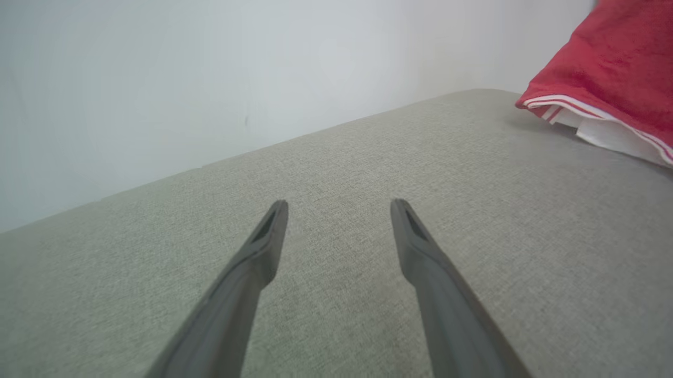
[INFO] camera depth of the point at (84,317): 14.5 centimeters
[INFO] measured distance the point at (261,259) to the point at (379,133): 26.9 centimeters
[INFO] depth gap the point at (185,82) vs the point at (306,250): 24.8 centimeters
[INFO] depth offset the point at (559,304) relative to the point at (261,259): 5.1 centimeters
[INFO] d(the point at (84,317), the point at (185,82)): 39.9 centimeters
